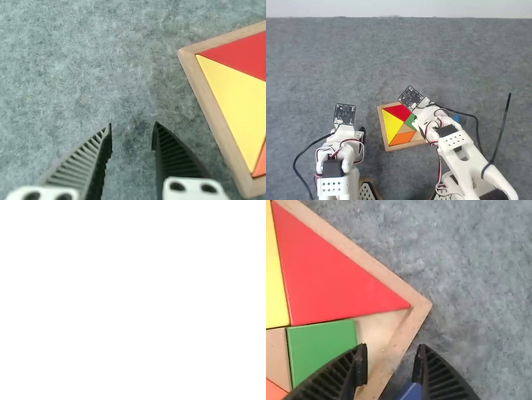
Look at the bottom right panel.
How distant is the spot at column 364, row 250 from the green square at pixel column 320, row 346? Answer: 6.6 centimeters
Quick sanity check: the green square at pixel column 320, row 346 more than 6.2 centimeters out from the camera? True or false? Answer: True
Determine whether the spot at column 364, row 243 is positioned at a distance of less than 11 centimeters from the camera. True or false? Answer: False
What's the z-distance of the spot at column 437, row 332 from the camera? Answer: 17.2 centimeters
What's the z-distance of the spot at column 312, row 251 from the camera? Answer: 14.2 centimeters
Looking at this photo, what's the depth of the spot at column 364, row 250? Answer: 16.4 centimeters
